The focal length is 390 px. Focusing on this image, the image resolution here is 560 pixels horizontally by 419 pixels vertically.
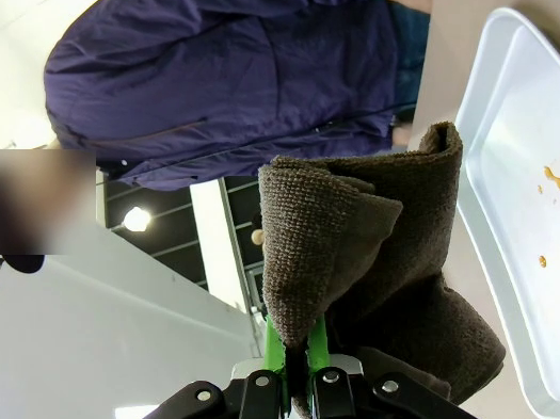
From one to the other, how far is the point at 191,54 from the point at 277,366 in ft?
2.005

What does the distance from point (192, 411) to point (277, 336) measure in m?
0.040

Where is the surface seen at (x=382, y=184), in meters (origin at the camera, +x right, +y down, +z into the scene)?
(0.033, -0.008, 0.123)

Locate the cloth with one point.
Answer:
[367,252]

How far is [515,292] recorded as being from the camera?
41.8cm

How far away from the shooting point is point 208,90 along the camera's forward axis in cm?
64.9

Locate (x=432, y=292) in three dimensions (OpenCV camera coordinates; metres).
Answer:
(0.066, 0.035, 0.156)

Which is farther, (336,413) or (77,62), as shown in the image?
(77,62)

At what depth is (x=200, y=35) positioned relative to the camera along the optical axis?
0.606 metres

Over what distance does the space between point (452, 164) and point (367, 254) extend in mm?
45

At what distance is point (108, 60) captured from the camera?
1.963 ft

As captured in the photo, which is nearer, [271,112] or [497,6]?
[497,6]

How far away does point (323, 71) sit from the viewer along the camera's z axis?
649 millimetres

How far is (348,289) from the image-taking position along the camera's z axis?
0.403 ft

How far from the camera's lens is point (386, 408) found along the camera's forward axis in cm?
8.7

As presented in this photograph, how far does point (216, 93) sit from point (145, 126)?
0.485ft

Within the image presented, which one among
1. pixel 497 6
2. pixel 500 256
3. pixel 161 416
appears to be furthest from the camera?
pixel 500 256

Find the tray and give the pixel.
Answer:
[538,114]

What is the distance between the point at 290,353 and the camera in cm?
11.6
